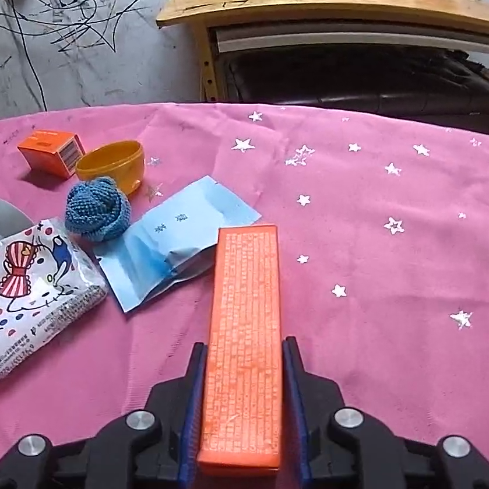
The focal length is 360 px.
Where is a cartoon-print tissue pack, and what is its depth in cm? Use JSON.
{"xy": [25, 298], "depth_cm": 14.3}
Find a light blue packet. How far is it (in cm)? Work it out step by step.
Location: (183, 234)
Edges: (109, 284), (241, 199)
Apparent span = √((241 - 109)² + (284 - 199)²) = 157 px
Real span ≈ 7.3 cm
Distance = focal length · real span / apparent span = 360 · 7.3 / 157 = 16.7 cm
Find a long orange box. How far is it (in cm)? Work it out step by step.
Location: (247, 287)
Edges: (208, 348), (281, 351)
Apparent span = √((281 - 208)² + (351 - 348)²) = 73 px
Real span ≈ 2.3 cm
Distance = focal length · real span / apparent span = 360 · 2.3 / 73 = 11.3 cm
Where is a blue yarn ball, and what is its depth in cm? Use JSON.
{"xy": [98, 211], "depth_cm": 15.8}
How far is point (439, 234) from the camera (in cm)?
15.6
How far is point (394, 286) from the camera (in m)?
0.14
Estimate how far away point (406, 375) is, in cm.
11.7
